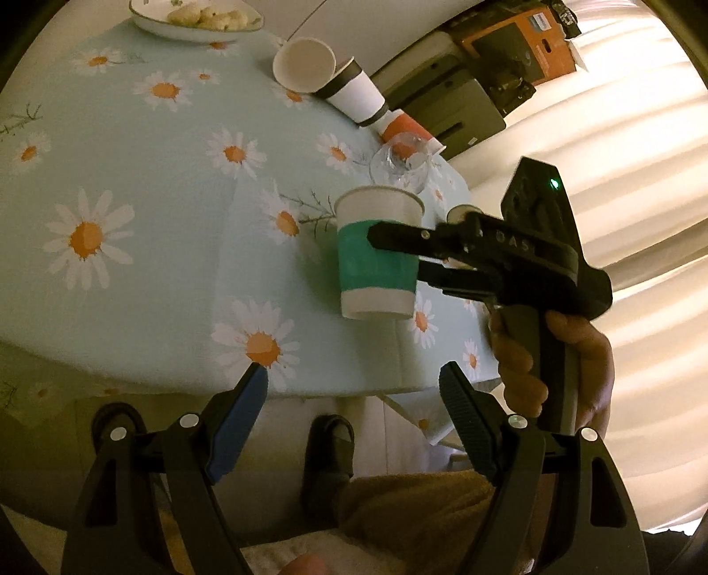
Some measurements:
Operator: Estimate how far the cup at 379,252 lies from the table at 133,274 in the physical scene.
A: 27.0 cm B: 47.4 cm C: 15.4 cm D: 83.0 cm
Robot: C
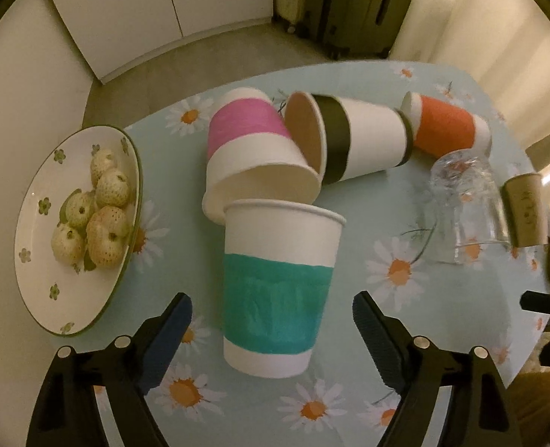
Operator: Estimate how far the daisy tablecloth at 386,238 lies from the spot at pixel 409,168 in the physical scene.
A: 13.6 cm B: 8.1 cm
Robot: B
